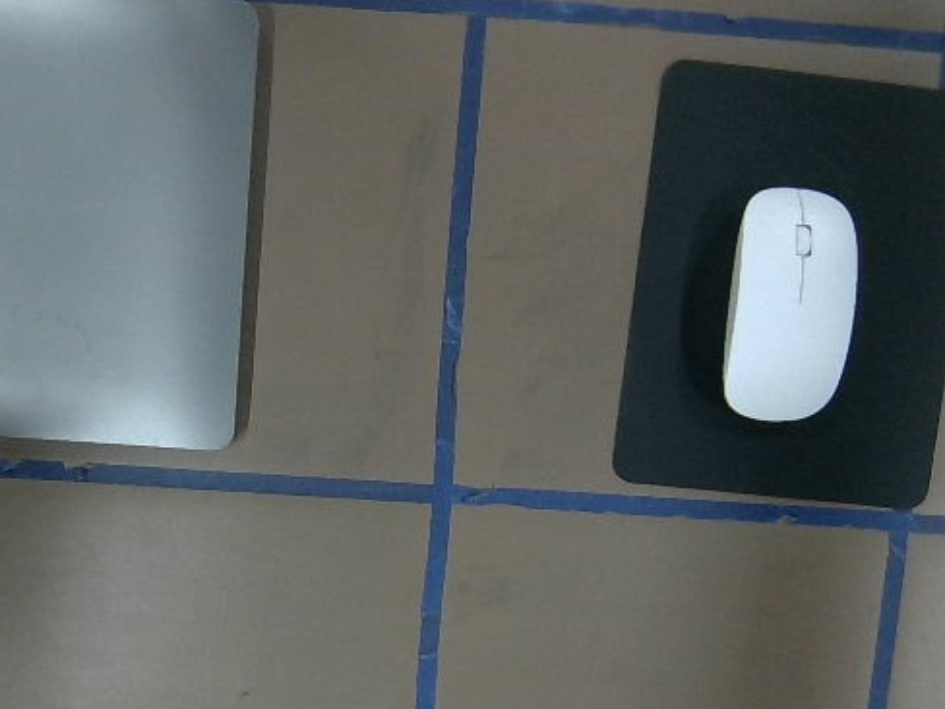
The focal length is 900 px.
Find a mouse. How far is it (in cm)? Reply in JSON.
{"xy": [798, 254], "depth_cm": 42.3}
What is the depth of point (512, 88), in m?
0.44
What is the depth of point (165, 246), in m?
0.43
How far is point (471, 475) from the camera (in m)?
0.46
